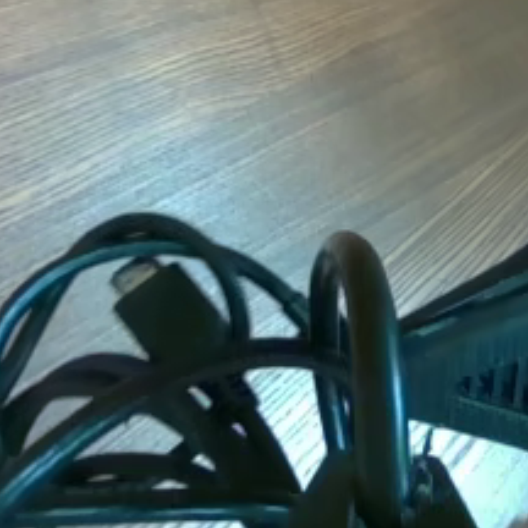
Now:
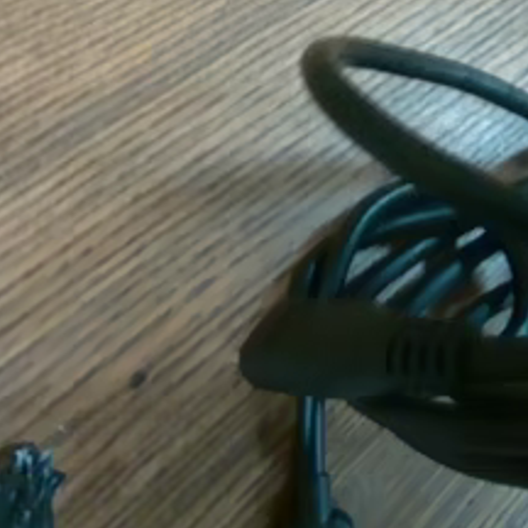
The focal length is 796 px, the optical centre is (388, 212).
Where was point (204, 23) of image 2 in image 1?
out of view
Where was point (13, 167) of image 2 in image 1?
out of view
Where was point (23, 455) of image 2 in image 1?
on the gripper
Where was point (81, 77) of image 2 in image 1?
out of view
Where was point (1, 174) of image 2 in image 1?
out of view
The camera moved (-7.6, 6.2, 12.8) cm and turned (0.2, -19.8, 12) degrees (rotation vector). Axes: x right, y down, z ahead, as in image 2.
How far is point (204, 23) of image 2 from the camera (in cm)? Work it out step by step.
Same point in image 1: out of view, so can't triangulate
Estimated depth ~ 17.7 cm
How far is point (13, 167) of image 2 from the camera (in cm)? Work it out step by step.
Same point in image 1: out of view, so can't triangulate
Estimated depth ~ 15.0 cm
